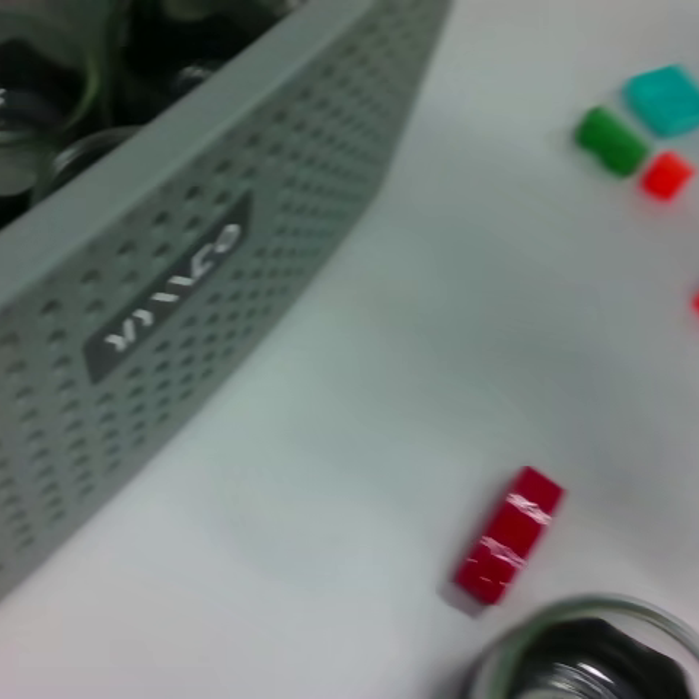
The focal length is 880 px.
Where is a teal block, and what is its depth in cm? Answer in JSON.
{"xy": [666, 98], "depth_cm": 41.5}
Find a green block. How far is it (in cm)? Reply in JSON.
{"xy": [602, 131], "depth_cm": 39.5}
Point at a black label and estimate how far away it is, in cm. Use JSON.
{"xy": [109, 348], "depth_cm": 20.1}
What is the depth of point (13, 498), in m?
0.21
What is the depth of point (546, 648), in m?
0.27
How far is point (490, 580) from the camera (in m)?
0.28
